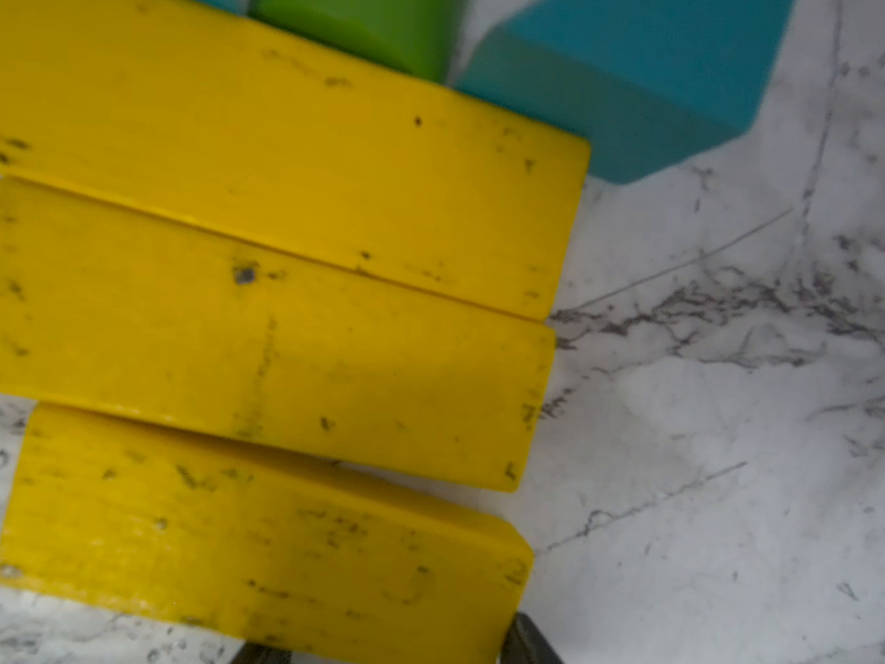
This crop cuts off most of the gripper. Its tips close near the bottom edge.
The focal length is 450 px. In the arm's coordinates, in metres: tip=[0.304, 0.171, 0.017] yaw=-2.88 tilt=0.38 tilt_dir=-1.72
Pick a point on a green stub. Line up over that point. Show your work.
Green stub: at (397, 30)
Going straight down, the gripper lands at: (401, 648)
Offset right in the image ≈ -0.004 m
Offset up in the image ≈ 0.104 m
Image right, in the arm's axes = (cos(yaw), sin(yaw)) = (cos(-2.88), sin(-2.88)) = (-0.966, -0.259)
Image up, in the arm's axes = (-sin(yaw), cos(yaw)) = (0.259, -0.966)
Move = offset right × image right + offset up × image up = -0.004 × (-0.966, -0.259) + 0.104 × (0.259, -0.966) = (0.031, -0.099) m
New position = tip + move = (0.304, 0.171) + (0.031, -0.099) = (0.335, 0.072) m
Length of the move = √(0.031² + (-0.099)²) = 0.104 m
Lined up before moving (within 0.02 m)? 0.104 ≥ 0.02, so no
